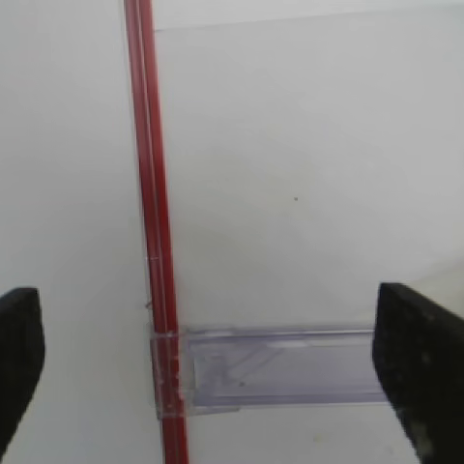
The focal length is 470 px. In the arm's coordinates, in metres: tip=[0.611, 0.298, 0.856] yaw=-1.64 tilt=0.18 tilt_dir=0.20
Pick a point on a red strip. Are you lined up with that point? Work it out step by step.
Red strip: pixel (139, 16)
Where the gripper would land: (215, 237)
Gap right in the picture ≈ -0.029 m
Gap up in the picture ≈ 0.088 m
Picture right, in the arm's axes = (cos(yaw), sin(yaw)) = (cos(-1.64), sin(-1.64)) = (-0.069, -0.998)
Picture up, in the arm's axes = (-sin(yaw), cos(yaw)) = (0.998, -0.069)
Move = gap right · picture right + gap up · picture up = -0.029 · (-0.069, -0.998) + 0.088 · (0.998, -0.069) = (0.090, 0.023) m
Goal = tip + move = (0.611, 0.298) + (0.090, 0.023) = (0.701, 0.321) m
Distance to move = √(0.090² + 0.023²) = 0.093 m
Lined up (within 0.02 m)? 0.093 ≥ 0.02, so no
